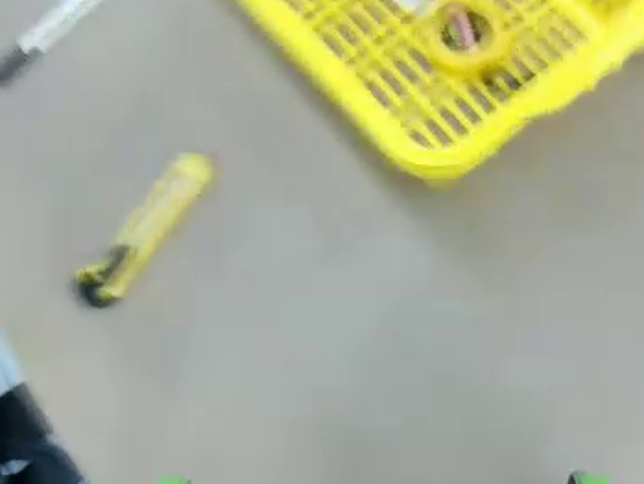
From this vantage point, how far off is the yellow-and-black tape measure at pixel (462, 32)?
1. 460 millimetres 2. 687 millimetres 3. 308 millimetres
1
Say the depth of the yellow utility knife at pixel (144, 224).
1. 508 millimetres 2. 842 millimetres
1
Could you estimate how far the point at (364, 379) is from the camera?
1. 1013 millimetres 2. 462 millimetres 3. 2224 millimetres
2
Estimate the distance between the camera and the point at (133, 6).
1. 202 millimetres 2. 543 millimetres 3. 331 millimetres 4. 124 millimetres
2
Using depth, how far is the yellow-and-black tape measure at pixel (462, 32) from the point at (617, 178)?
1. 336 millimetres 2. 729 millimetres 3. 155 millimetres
3
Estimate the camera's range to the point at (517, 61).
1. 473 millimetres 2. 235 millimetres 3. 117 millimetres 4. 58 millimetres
1
